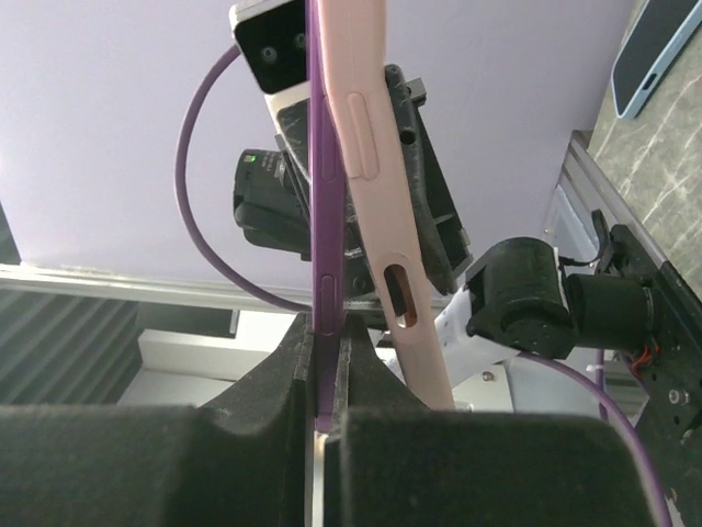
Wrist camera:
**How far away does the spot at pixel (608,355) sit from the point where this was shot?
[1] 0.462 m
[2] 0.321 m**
[1] 0.462 m

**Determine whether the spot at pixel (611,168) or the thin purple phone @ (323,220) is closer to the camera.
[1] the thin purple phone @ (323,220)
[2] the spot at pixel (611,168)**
[1] the thin purple phone @ (323,220)

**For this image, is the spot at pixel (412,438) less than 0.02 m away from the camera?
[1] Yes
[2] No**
[2] No

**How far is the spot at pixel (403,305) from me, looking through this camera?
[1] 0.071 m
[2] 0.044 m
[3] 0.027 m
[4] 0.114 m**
[4] 0.114 m

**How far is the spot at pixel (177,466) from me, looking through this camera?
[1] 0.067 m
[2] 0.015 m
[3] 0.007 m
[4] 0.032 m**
[4] 0.032 m

